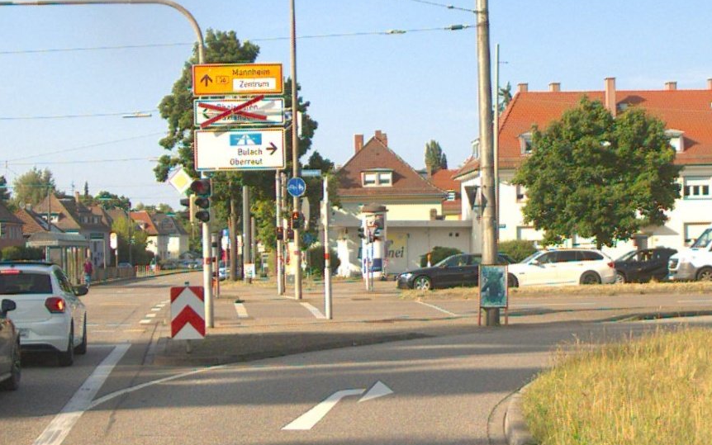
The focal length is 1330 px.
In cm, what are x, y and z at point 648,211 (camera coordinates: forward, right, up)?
(7085, 1560, 54)

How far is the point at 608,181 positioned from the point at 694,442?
203 feet

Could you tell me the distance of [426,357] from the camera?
20.4m

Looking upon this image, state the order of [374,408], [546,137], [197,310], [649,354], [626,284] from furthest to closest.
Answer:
[546,137], [626,284], [197,310], [649,354], [374,408]

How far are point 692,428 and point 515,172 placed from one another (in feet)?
205

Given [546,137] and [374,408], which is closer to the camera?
[374,408]

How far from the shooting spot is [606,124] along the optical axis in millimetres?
70572

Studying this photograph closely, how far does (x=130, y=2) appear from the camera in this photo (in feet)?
95.3

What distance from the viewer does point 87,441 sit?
1142 centimetres

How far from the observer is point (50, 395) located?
1550 centimetres

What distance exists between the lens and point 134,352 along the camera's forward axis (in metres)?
21.9

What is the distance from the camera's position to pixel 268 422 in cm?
1279

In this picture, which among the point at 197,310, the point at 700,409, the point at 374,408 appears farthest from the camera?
the point at 197,310

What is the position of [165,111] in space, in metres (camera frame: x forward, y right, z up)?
(78.47, -11.15, 6.19)

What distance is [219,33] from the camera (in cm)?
7906

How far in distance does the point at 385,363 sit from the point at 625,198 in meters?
51.7

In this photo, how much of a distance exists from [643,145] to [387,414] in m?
59.1

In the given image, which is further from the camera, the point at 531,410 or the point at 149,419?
the point at 149,419

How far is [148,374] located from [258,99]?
1195 centimetres

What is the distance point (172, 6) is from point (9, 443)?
61.7ft

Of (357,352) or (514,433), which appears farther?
(357,352)

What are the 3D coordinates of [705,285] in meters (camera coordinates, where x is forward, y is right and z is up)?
(42.16, 11.10, -1.89)

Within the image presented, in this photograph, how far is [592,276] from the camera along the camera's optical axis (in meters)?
47.0
